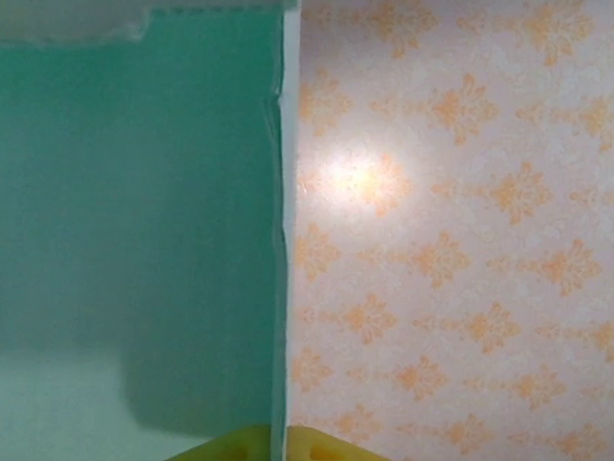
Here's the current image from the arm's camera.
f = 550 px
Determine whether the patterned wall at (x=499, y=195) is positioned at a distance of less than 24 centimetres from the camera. No.
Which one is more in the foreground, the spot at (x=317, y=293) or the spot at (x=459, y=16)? spot at (x=459, y=16)
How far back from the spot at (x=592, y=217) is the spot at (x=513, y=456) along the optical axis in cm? 11.4
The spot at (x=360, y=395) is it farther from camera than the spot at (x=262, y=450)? Yes.
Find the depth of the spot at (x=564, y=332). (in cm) 55.8
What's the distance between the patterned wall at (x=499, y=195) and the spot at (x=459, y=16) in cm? 16.0
